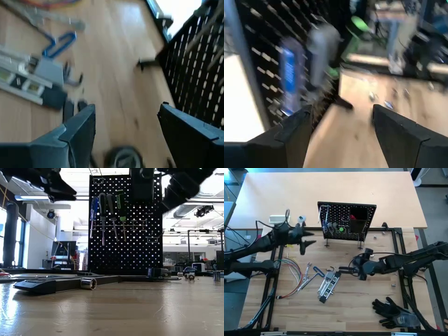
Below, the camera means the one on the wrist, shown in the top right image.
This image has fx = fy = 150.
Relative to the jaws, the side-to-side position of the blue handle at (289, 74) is 5.7 centimetres left.
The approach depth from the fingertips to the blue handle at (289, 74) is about 6.8 centimetres.
